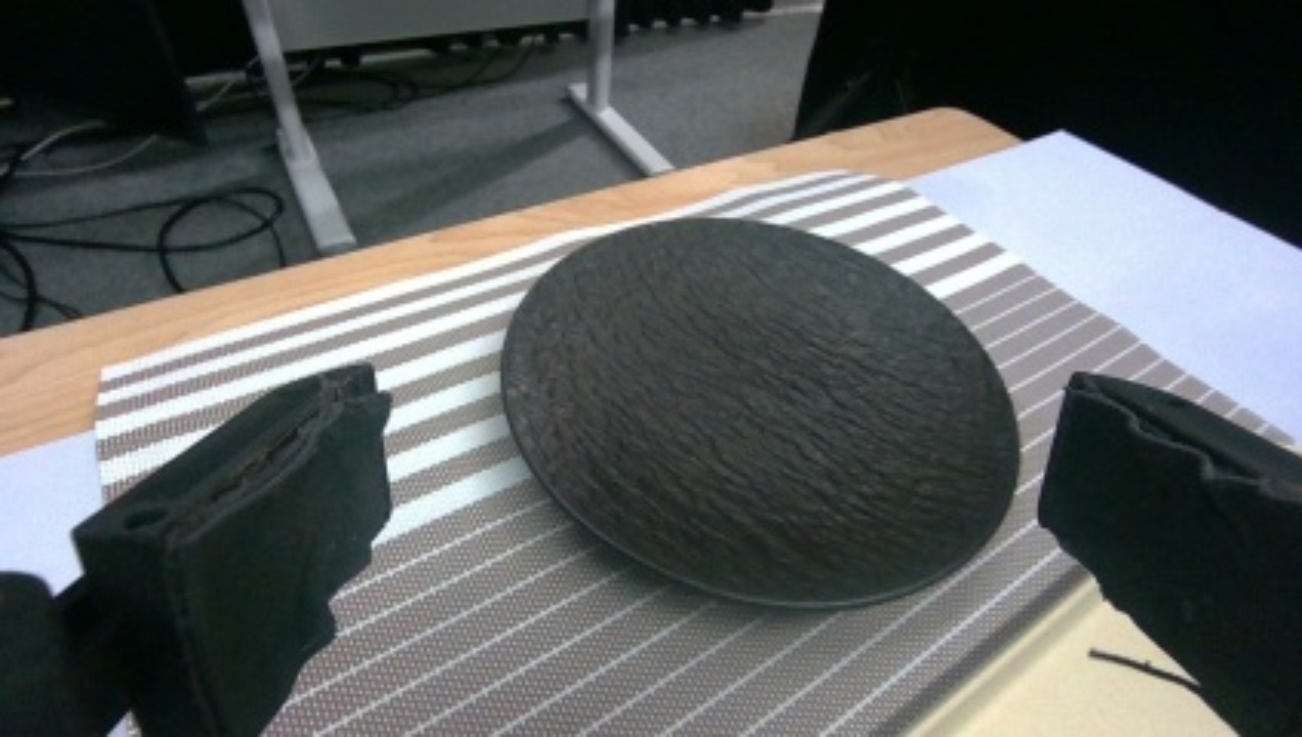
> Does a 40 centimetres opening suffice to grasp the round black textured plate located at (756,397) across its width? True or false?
true
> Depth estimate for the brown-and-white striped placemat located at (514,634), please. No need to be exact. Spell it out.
twenty-one centimetres
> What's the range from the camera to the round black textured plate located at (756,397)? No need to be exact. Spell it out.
twenty-eight centimetres
